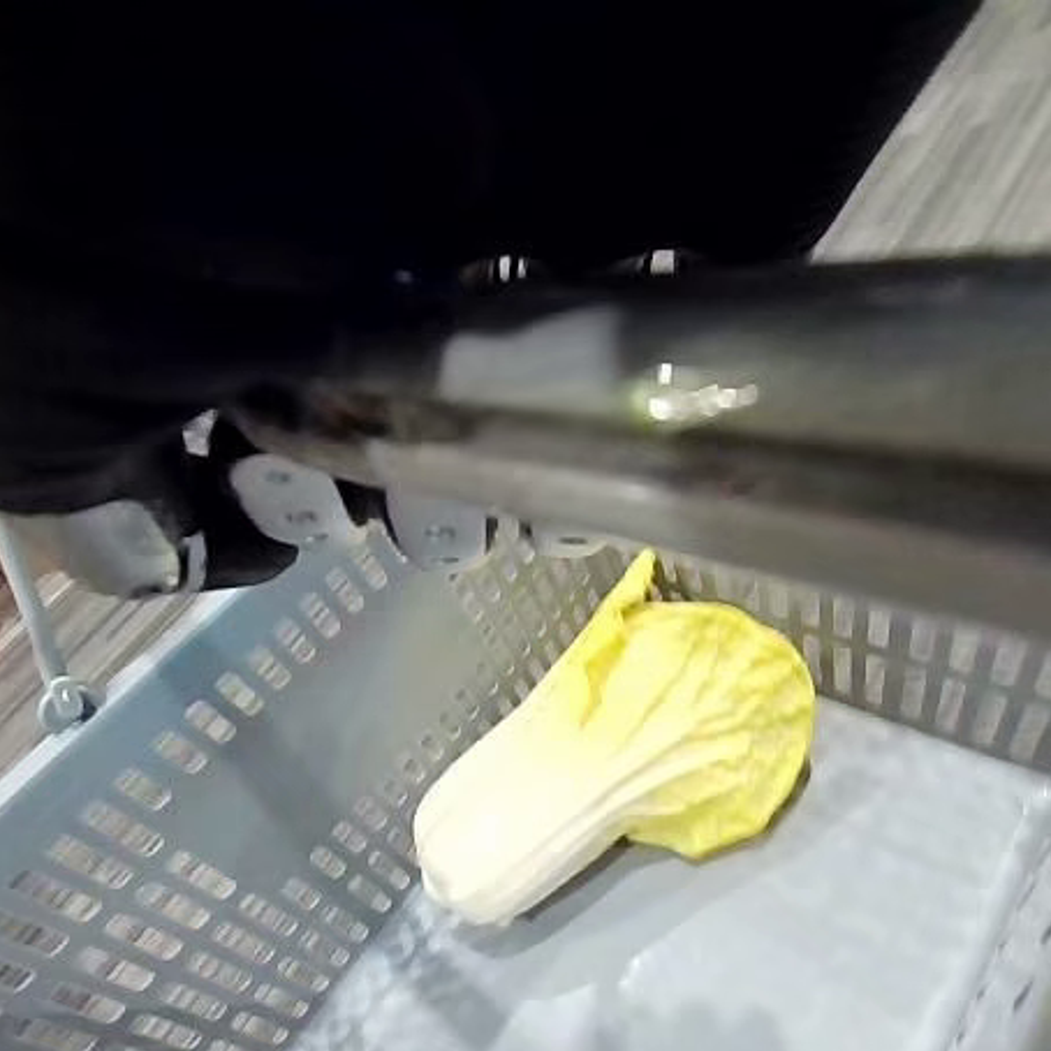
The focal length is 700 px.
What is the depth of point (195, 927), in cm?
24.8
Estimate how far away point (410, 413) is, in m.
0.064
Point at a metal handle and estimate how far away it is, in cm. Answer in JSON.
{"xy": [924, 373], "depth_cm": 4.1}
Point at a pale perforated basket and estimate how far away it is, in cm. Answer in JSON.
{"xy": [135, 880], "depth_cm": 22.7}
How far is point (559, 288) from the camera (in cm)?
5.9
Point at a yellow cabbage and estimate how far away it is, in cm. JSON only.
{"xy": [621, 776], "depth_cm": 29.3}
